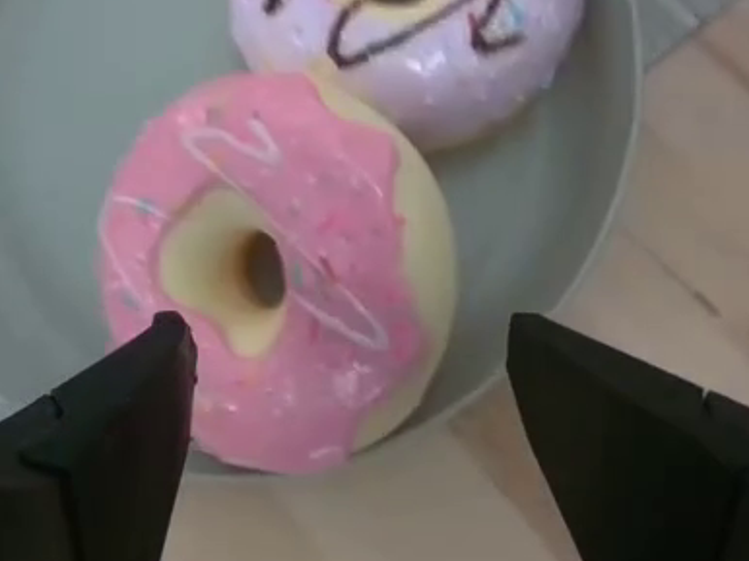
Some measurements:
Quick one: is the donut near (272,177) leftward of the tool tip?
yes

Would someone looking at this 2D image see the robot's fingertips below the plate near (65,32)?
yes

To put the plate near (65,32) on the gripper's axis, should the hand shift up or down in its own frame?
up

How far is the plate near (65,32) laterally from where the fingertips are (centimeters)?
left: 7.9 centimeters

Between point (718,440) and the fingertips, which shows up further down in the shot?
point (718,440)

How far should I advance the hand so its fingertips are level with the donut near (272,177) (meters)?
0.020 meters

